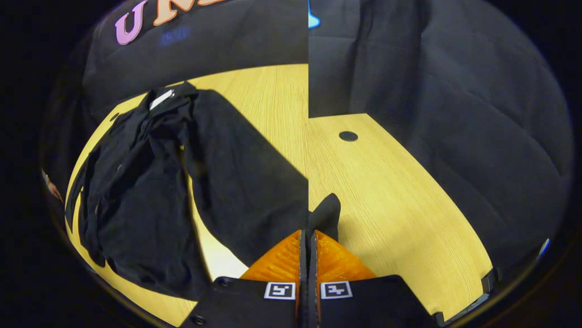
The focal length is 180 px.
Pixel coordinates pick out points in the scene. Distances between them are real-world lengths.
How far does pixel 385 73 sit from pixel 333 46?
0.759 feet

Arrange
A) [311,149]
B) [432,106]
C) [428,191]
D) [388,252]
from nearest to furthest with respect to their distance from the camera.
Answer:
[388,252] < [428,191] < [311,149] < [432,106]

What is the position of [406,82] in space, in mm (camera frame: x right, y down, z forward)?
(455, -379, 564)

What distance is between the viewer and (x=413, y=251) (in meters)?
0.22

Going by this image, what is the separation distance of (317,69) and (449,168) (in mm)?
738

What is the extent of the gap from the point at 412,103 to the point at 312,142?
55.9cm

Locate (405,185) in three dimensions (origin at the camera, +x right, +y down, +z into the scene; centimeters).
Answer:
(24.0, 4.9, 32.9)

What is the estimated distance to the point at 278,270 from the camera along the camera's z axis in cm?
8.3

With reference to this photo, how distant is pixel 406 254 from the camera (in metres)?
0.22

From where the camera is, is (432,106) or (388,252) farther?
(432,106)

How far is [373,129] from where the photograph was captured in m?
0.51

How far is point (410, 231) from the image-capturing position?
248 mm

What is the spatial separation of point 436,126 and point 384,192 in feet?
1.93

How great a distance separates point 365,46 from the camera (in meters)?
0.46

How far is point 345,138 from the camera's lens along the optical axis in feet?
1.55

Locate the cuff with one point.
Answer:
[326, 212]

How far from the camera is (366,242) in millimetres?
245

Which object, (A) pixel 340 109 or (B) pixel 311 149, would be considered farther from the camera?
(A) pixel 340 109
